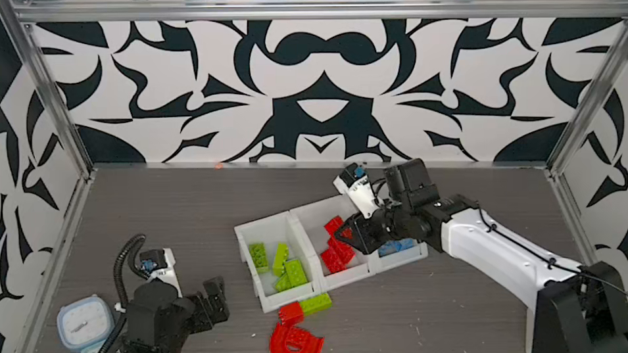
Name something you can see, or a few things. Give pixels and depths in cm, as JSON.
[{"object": "lone green lego brick", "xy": [258, 250], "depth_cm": 104.4}]
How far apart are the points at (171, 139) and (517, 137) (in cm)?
85.6
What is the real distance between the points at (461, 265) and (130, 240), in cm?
43.0
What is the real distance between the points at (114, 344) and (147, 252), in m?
0.145
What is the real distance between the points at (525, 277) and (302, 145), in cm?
76.3
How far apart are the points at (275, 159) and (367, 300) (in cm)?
46.4
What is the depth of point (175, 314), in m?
0.656
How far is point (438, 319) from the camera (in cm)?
98.0
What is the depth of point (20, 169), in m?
1.010
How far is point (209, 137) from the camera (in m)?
1.221
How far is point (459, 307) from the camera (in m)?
0.996
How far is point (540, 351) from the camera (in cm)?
55.2
